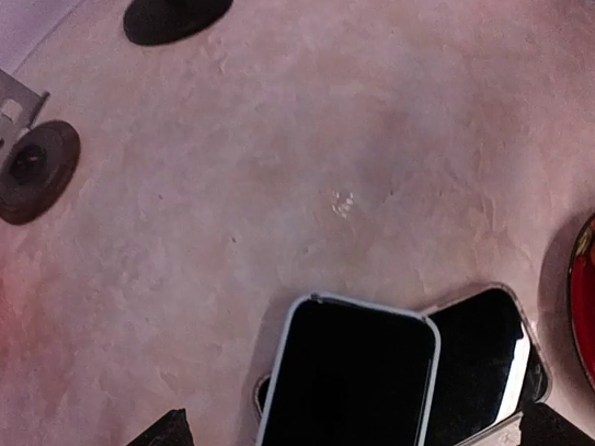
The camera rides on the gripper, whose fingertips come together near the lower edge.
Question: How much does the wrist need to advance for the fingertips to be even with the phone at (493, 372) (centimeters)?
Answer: Around 7.4 cm forward.

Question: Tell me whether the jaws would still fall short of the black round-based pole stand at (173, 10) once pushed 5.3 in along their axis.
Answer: yes

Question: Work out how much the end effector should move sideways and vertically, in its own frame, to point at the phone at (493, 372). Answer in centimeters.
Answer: The alignment correction needed for the phone at (493, 372) in the end effector's frame is 7.3 cm right and 5.6 cm down.

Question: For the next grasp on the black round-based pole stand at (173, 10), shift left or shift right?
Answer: Hmm, left.

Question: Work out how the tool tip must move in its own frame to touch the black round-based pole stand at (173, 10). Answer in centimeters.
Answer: It's 16.5 cm left, 15.3 cm up and 29.3 cm forward.

